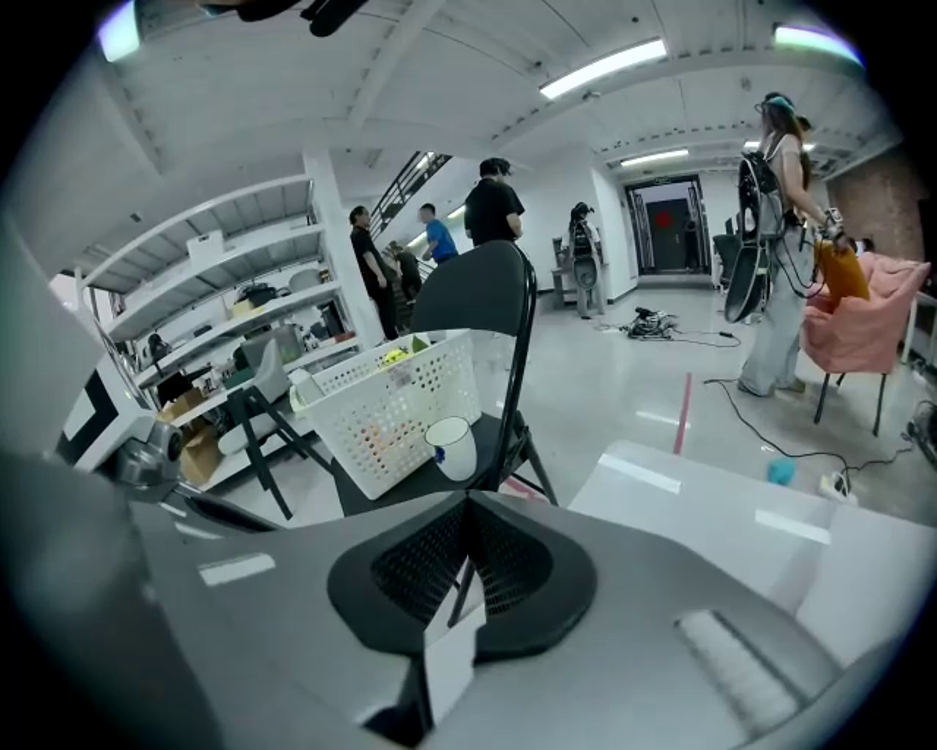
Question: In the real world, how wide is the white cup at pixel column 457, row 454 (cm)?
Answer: 6.6 cm.

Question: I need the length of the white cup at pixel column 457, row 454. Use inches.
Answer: 4.3 in.

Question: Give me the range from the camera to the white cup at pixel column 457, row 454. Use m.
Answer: 0.331 m.

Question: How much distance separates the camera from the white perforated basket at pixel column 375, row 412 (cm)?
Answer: 33.2 cm.

